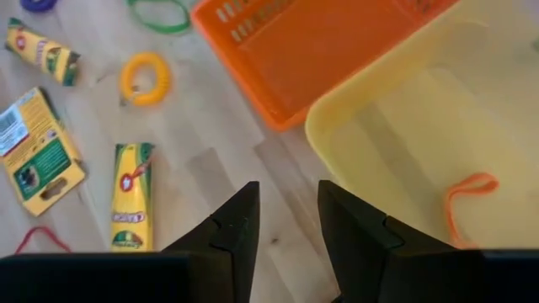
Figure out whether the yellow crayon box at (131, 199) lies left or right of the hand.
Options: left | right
left
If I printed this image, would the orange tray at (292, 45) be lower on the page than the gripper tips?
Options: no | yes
no
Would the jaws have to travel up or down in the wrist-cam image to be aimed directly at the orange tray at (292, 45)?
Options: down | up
up
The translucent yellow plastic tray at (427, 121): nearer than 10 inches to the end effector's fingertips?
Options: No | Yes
Yes
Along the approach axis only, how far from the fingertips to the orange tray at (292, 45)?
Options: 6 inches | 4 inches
6 inches
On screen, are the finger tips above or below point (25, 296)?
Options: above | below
above
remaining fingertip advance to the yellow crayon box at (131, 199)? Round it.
4 inches
